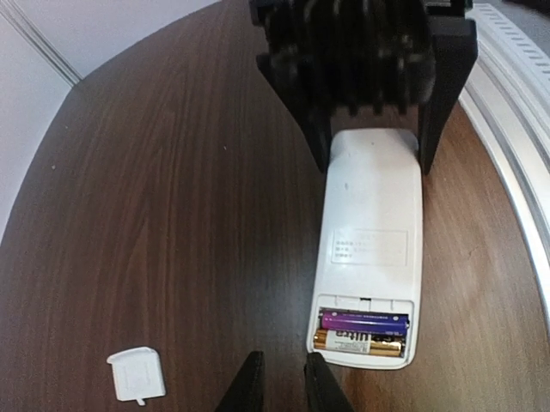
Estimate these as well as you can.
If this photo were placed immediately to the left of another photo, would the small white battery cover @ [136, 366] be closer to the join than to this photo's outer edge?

no

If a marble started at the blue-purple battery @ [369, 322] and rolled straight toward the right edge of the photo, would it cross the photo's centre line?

no

